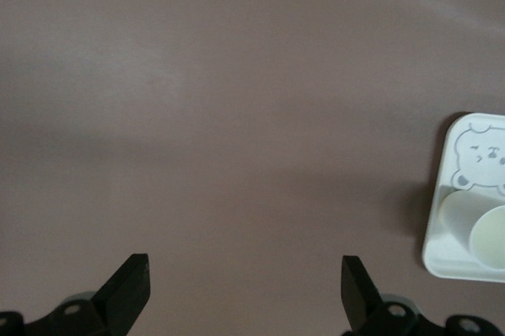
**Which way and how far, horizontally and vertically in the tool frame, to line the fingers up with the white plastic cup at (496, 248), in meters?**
0.26 m right, 0.06 m down

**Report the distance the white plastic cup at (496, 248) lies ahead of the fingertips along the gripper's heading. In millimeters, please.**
~184 mm

